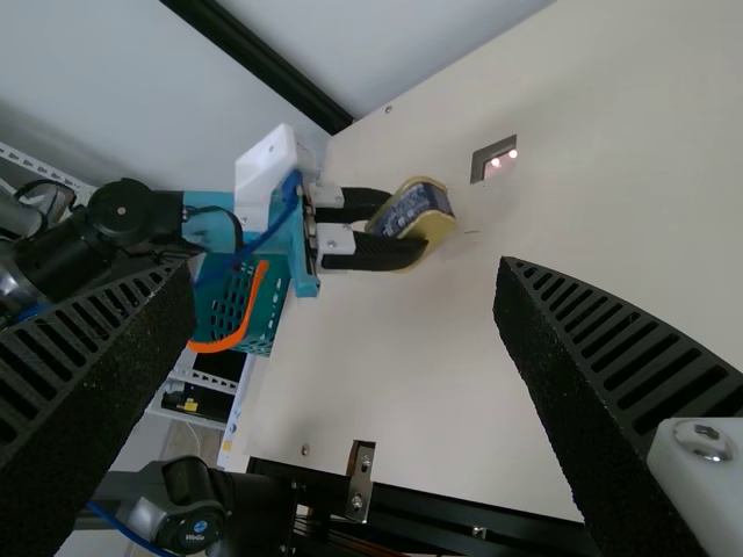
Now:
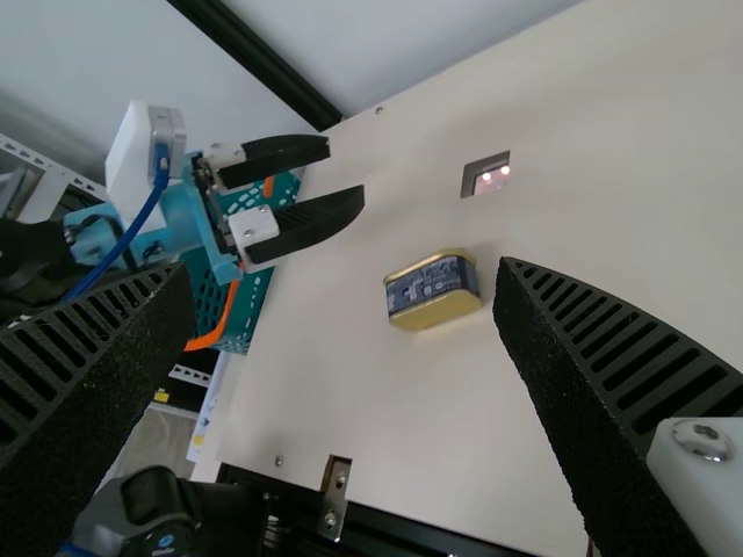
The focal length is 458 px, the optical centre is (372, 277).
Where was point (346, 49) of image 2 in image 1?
[353, 52]
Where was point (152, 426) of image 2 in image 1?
[183, 440]
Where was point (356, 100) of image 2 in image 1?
[366, 102]
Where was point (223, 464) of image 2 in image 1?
[251, 458]
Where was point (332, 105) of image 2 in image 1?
[343, 108]
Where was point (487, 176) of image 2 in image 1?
[495, 162]
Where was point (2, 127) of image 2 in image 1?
[35, 152]
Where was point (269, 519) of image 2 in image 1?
[299, 509]
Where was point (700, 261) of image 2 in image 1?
[709, 221]
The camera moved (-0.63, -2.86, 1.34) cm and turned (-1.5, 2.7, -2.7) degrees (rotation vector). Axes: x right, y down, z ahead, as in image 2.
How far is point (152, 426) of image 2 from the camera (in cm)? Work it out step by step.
In image 1: (183, 440)
Lens distortion: small
With the camera's turn undone = (183, 440) rotated by (1.5, -2.7, 2.7) degrees = (152, 420)
Parallax in y = 420 - 426 = -6 px, too small to triangulate
Depth ≈ 234.1 cm
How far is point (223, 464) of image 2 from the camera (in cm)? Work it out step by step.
In image 1: (251, 458)
Lens distortion: small
With the camera's turn undone = (251, 458) rotated by (1.5, -2.7, 2.7) degrees = (221, 440)
Parallax in y = 440 - 464 = -24 px
Pixels from centre = 440 - 277 = 163 px
Depth = (focal length * move down - pixels from centre * move ahead) / parallax = (458 * (-2.86) - 163 * 1.34) / (-24) = (-1309.88 - 218.42) / (-24) = -1528.3 / (-24) = 63.7 cm
